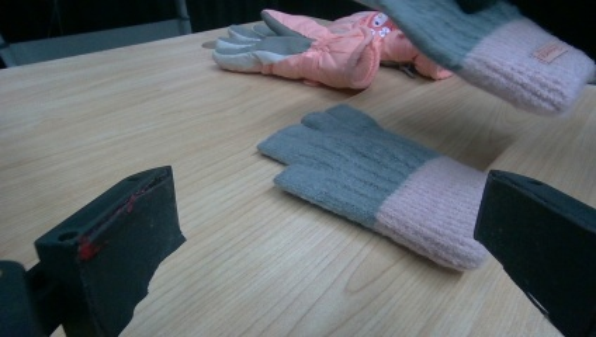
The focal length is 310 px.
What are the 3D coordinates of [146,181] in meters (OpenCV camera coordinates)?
(-0.038, 0.003, 0.076)

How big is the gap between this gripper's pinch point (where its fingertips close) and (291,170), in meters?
0.079

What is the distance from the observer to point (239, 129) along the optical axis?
25.6 centimetres

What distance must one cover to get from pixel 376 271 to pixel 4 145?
0.286 m

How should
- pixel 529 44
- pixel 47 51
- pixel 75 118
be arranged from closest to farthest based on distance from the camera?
pixel 529 44
pixel 75 118
pixel 47 51

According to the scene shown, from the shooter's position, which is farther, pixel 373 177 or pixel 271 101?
pixel 271 101

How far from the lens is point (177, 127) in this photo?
0.259 m

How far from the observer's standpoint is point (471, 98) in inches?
12.31

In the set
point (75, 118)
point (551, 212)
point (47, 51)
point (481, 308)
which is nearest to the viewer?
point (551, 212)

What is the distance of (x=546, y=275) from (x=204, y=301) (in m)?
0.123

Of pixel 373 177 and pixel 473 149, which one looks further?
pixel 473 149

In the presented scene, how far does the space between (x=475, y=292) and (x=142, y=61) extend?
0.434 metres

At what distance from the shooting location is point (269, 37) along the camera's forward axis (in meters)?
0.364

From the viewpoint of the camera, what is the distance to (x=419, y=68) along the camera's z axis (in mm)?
344

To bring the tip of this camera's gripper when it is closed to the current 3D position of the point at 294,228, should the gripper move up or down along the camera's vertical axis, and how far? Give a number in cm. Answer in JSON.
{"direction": "down", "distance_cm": 2.6}

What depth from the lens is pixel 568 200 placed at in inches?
2.73

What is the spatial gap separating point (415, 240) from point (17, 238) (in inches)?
8.17

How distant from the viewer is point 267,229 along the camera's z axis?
0.169 meters

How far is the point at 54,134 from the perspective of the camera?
0.812ft

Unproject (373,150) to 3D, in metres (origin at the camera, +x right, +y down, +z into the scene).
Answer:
(0.051, -0.012, 0.209)

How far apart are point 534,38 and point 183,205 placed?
0.224 m

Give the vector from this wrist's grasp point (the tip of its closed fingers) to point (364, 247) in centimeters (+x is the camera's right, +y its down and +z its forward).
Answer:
(2.5, 3.4, 4.6)

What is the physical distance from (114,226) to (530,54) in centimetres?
20.6

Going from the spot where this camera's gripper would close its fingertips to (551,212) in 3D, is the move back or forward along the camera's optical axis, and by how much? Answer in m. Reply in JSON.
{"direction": "back", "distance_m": 0.047}

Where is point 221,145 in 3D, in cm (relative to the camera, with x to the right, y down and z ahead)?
(-6.0, -1.8, 23.7)

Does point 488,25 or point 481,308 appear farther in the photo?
point 488,25

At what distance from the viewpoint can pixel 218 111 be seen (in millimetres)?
283
